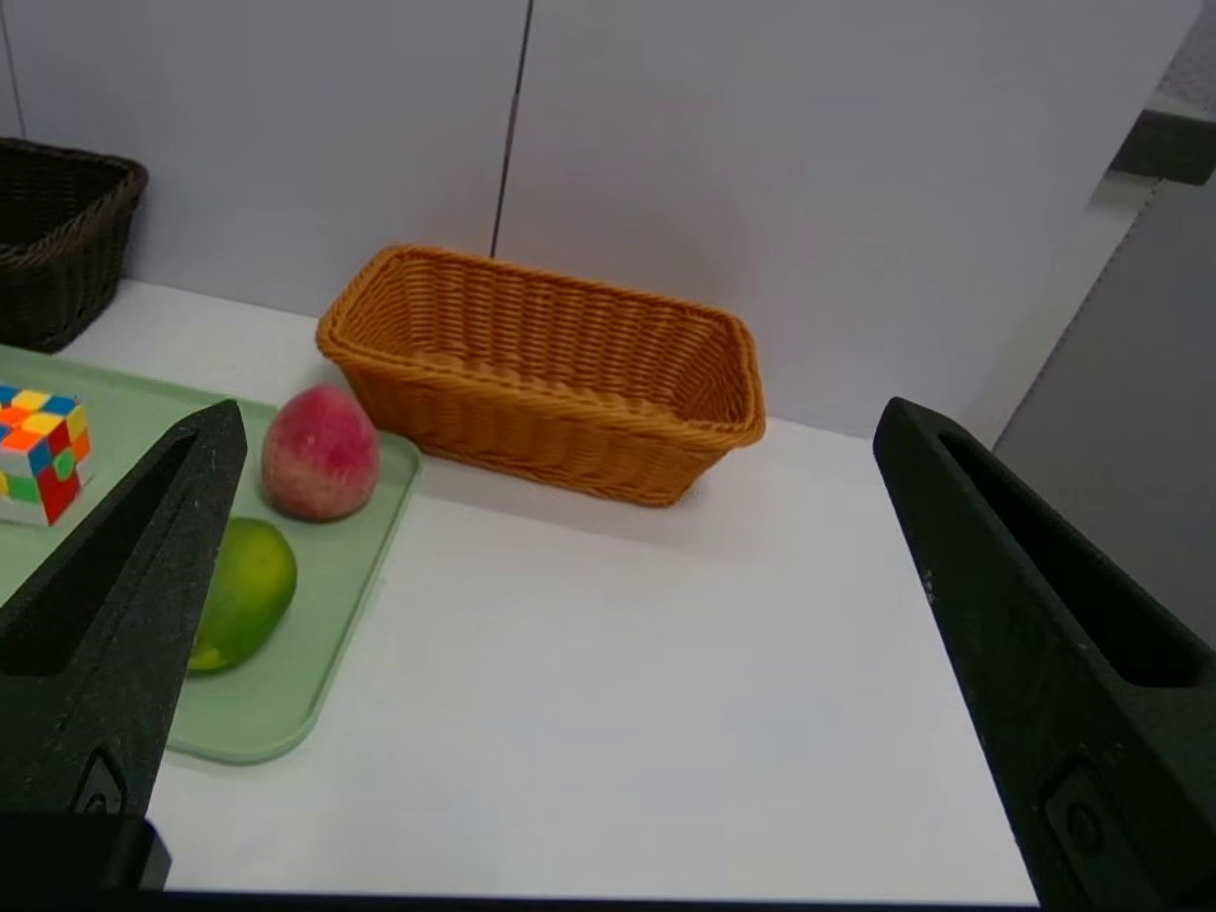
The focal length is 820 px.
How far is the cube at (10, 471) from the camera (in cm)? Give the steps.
Actual size ≈ 7.6 cm
Endpoints: (4, 521), (21, 389)
Size in the image = √((21 - 4)² + (521 - 389)²) = 133 px
Distance = focal length · actual size / size in the image = 820 · 7.6 / 133 = 46.9 cm
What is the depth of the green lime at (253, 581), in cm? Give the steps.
Actual size ≈ 7.0 cm
Endpoints: (231, 667), (269, 523)
Size in the image = √((269 - 231)² + (667 - 523)²) = 149 px
Distance = focal length · actual size / size in the image = 820 · 7.0 / 149 = 38.5 cm
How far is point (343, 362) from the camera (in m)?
0.51
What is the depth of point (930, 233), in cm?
58.5
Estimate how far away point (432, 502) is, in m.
0.54
